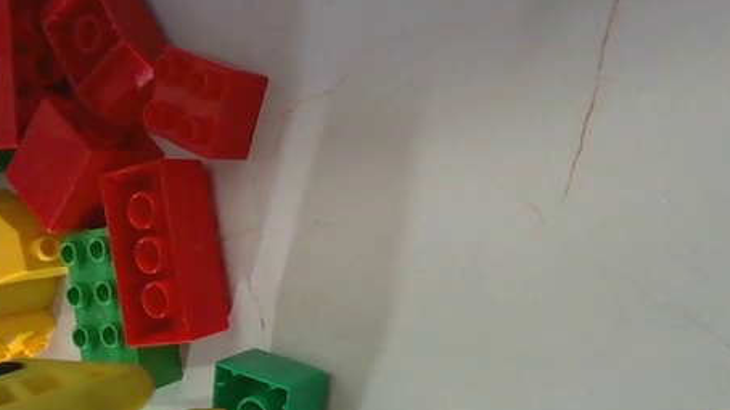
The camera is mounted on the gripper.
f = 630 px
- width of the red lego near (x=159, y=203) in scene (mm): 37
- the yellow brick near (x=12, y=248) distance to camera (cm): 23.5
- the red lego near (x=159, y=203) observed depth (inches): 8.7
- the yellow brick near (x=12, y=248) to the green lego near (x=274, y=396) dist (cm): 12.0
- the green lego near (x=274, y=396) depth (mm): 209
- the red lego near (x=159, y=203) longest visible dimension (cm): 6.3
